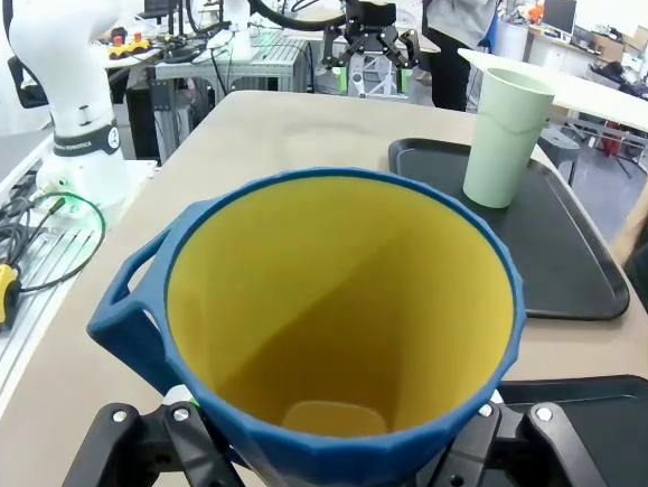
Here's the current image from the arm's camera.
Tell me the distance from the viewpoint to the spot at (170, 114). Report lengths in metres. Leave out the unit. 1.843
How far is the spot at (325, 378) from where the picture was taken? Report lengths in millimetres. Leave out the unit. 172
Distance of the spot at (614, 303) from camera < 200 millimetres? No
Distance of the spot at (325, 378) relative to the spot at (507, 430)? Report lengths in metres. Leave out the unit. 0.096
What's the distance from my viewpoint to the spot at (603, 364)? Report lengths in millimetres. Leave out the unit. 299
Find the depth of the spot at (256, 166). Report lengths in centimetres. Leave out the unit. 53.3
